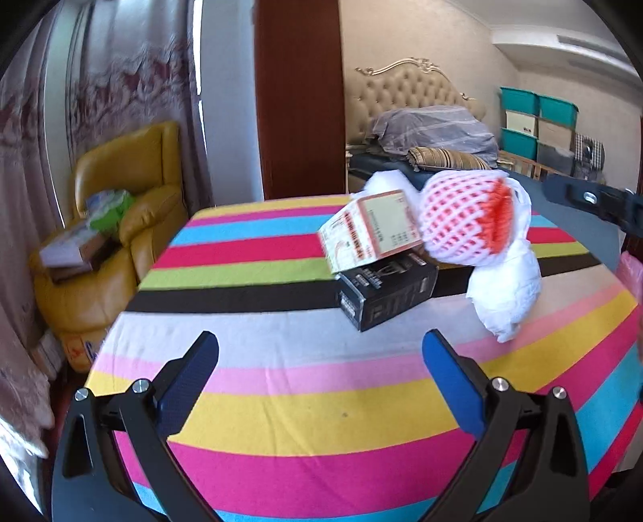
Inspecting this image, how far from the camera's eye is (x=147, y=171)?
3.565 feet

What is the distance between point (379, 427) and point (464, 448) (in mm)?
59

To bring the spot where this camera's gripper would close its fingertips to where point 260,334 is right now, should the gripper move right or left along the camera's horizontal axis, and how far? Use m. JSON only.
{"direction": "left", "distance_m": 0.051}

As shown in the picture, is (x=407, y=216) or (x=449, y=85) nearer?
(x=407, y=216)

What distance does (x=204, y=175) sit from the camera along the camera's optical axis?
1.440m

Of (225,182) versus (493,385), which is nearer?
(493,385)

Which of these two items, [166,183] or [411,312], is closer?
[411,312]

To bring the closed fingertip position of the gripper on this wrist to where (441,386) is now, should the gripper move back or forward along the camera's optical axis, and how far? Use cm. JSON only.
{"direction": "back", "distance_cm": 4.5}

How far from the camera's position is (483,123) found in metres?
2.299

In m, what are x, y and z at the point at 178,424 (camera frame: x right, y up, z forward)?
(-0.049, -0.056, 0.062)

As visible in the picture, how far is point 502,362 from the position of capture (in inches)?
5.86

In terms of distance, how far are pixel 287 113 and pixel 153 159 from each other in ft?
3.272

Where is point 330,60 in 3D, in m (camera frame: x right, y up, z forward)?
(0.030, 0.627, 0.572)

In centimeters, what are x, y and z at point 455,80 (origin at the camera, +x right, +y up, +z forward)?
(152.1, 208.0, 191.3)

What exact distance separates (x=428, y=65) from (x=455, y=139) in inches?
39.97

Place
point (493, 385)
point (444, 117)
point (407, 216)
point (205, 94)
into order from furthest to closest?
point (444, 117), point (205, 94), point (407, 216), point (493, 385)

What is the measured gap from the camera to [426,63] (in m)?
1.676

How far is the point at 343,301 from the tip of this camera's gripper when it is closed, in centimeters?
8.4

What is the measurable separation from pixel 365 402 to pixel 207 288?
0.650ft

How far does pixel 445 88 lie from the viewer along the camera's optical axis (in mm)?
1832

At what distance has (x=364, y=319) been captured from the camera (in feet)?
0.617

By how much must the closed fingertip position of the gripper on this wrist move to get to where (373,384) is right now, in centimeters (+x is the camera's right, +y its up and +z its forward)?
(3.6, -4.8, 2.3)

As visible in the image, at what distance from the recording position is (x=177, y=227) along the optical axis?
102.9 centimetres

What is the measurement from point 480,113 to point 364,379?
3.310 metres

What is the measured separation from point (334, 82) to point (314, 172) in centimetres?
31.2

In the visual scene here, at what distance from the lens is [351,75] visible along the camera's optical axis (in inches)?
60.46

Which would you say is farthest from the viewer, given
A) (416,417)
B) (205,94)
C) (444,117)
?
(444,117)
